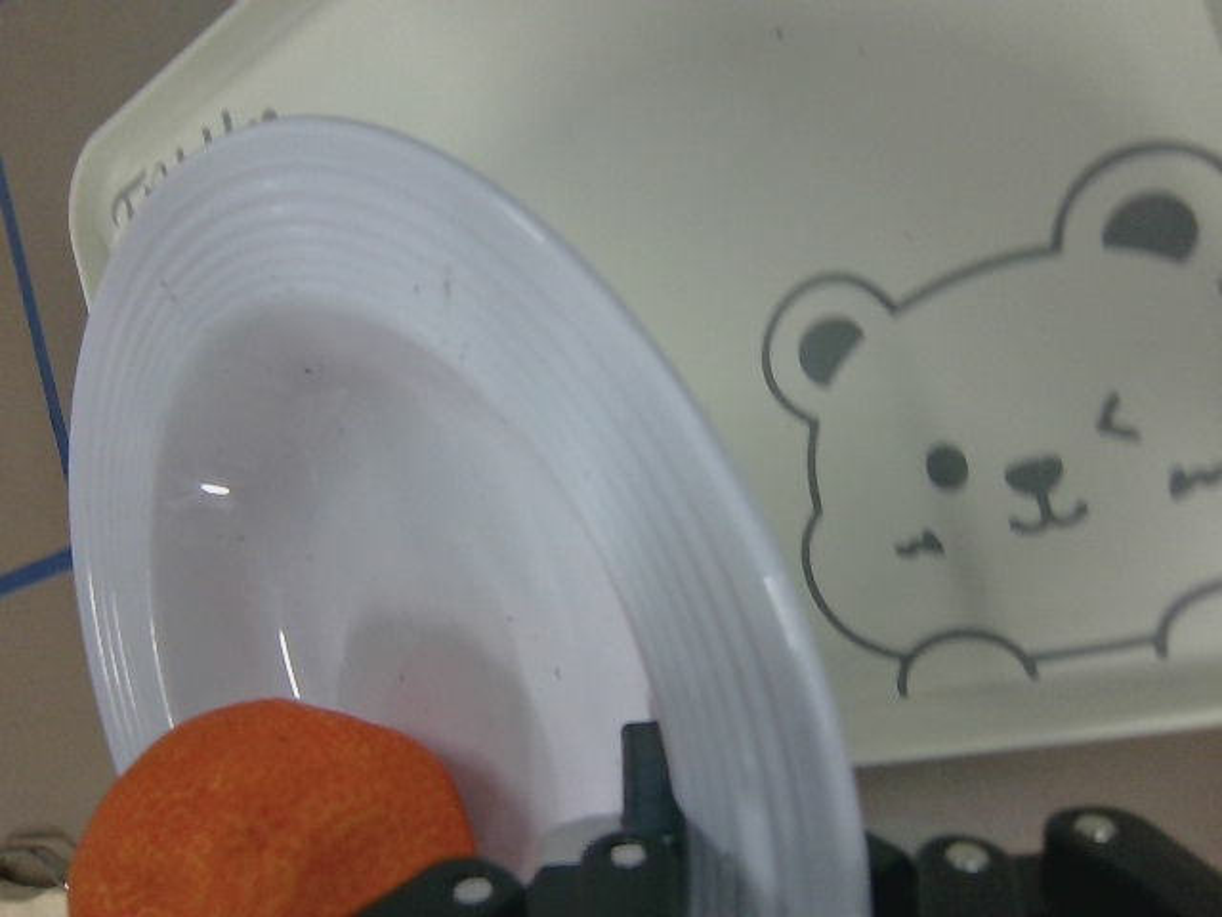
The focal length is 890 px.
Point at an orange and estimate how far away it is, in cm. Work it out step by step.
Position in the image: (270, 807)
Opposite edges: (98, 808), (461, 808)
Size in the image = 461 - 98 = 363 px
Physical size ≈ 6.4 cm
Depth = focal length * physical size / size in the image = 890 * 6.4 / 363 = 15.7 cm
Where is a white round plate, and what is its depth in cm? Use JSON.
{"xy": [396, 478], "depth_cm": 16.2}
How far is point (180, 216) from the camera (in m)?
0.163
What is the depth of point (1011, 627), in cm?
19.9
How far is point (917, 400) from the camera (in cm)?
20.4
